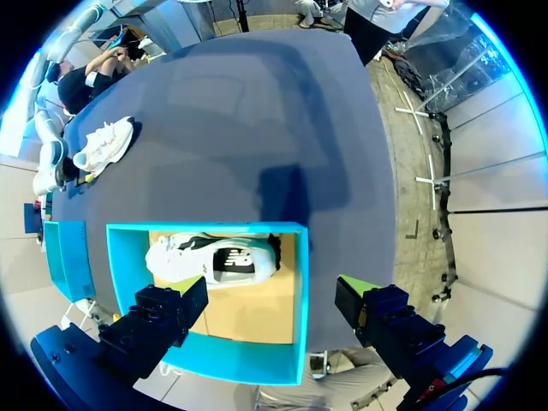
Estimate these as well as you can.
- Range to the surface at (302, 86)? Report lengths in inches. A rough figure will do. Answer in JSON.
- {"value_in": 15}
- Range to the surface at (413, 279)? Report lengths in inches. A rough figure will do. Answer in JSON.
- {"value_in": 42}
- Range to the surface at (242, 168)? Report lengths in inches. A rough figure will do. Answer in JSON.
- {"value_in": 15}
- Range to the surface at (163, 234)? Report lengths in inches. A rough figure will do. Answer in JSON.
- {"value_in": 15}
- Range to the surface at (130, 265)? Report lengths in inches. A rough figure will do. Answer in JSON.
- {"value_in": 12}
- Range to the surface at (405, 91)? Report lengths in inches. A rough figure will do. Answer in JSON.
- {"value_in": 43}
